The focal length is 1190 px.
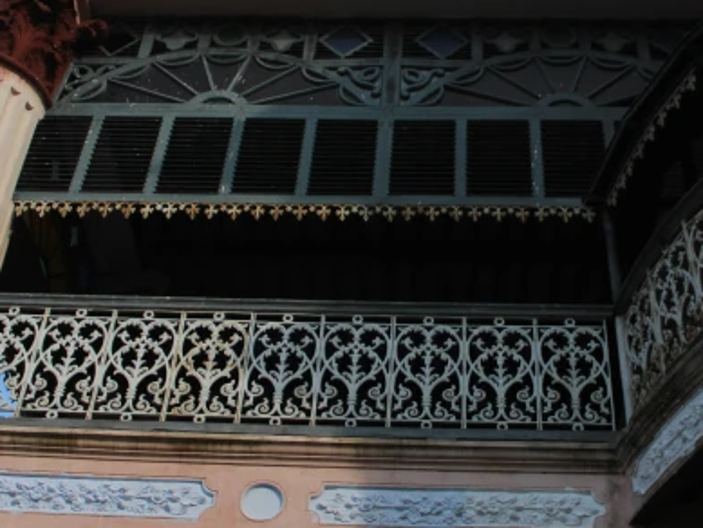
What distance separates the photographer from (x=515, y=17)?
9501mm

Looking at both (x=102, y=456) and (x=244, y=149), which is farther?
(x=244, y=149)

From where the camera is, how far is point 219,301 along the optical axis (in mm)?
7345

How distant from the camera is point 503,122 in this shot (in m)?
8.65

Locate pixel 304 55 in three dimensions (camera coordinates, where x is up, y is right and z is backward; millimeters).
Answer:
(1655, -373, -9414)

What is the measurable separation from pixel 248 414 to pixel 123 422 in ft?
2.30

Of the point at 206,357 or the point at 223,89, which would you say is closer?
the point at 206,357

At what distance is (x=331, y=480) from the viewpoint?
666 cm

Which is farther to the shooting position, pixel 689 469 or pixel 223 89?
pixel 223 89

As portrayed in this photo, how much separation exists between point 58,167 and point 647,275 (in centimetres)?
436

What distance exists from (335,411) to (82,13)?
13.7 feet

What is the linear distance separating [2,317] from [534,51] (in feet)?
14.7

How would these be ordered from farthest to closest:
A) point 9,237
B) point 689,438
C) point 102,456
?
1. point 9,237
2. point 102,456
3. point 689,438

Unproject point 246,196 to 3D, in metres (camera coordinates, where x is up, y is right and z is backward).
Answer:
(0.47, -0.72, -8.23)

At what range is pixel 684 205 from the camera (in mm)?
6224

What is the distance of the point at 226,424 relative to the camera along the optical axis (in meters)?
7.00

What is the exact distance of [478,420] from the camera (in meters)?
6.76

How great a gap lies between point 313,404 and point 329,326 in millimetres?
583

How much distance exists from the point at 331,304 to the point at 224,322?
0.65 meters

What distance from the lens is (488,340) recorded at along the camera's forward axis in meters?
7.32

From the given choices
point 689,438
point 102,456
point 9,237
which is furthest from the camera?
point 9,237

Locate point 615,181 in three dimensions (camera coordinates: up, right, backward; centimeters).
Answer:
(52, 166, -740)

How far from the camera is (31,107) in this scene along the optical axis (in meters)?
8.73
